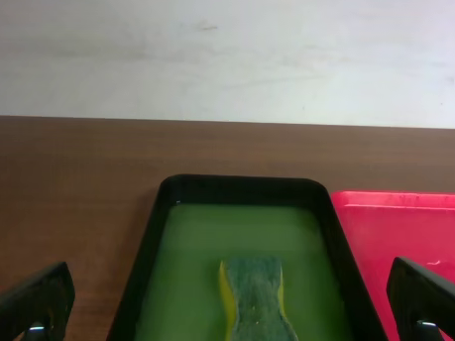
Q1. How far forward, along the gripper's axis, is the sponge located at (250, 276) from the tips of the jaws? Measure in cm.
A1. 12.8

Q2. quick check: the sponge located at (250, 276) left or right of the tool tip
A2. right

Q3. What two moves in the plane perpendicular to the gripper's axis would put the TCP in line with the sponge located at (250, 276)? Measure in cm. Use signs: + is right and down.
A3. 1.5, 13.0

